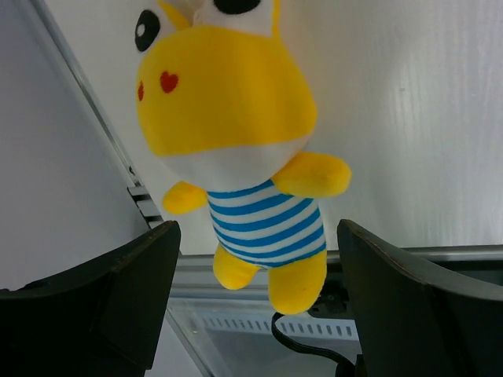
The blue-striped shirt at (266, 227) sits 4.1 centimeters from the gripper's fingertips.
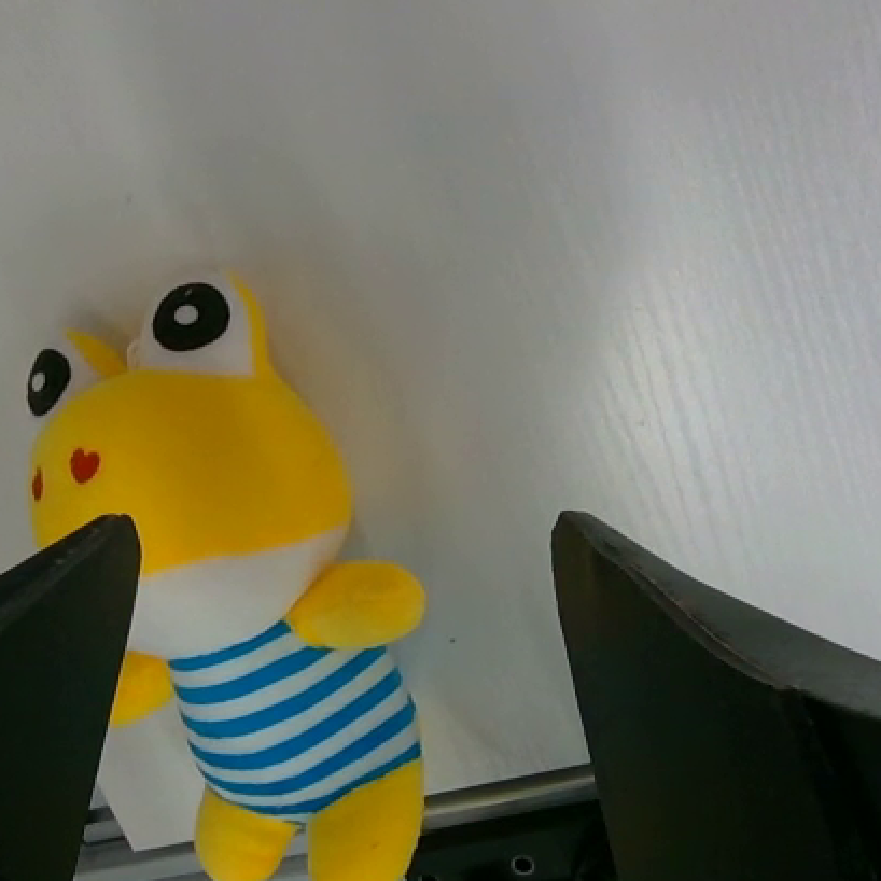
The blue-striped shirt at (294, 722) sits 13.3 centimeters from the gripper's fingertips.
